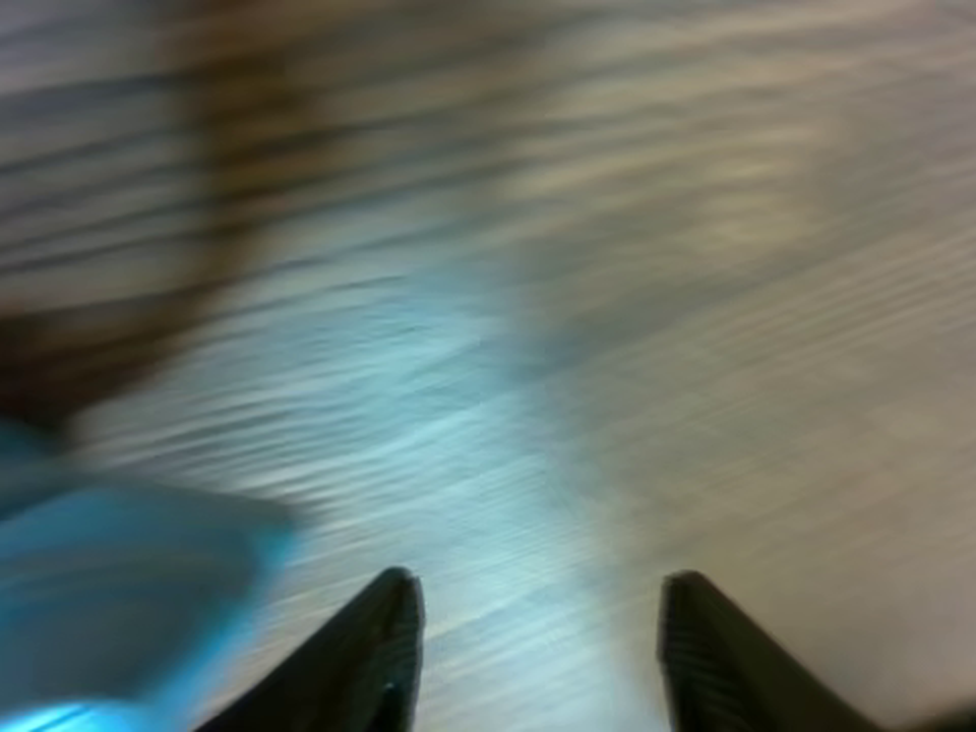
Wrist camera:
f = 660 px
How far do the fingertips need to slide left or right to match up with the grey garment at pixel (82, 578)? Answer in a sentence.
The side offset from the fingertips to the grey garment at pixel (82, 578) works out to 9.5 centimetres left.
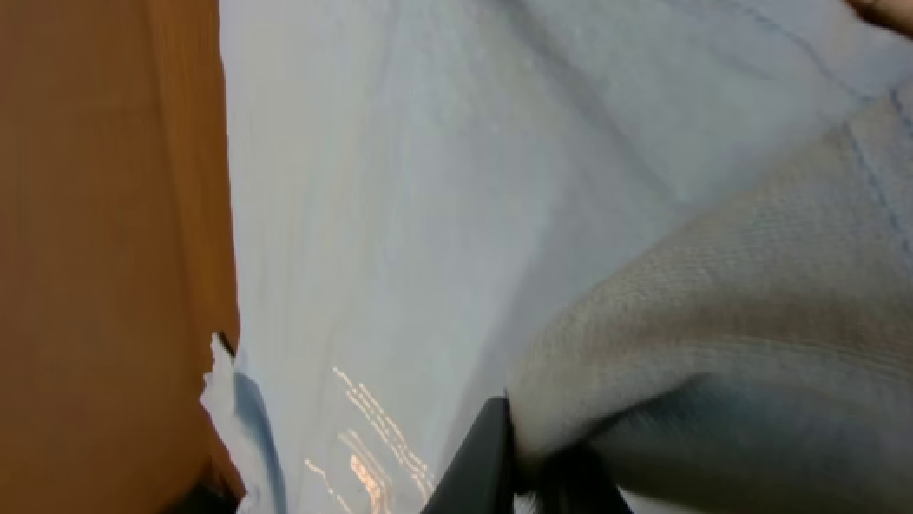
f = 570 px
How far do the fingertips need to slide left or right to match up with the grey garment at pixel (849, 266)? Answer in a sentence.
The side offset from the fingertips to the grey garment at pixel (849, 266) works out to 5.9 centimetres right.
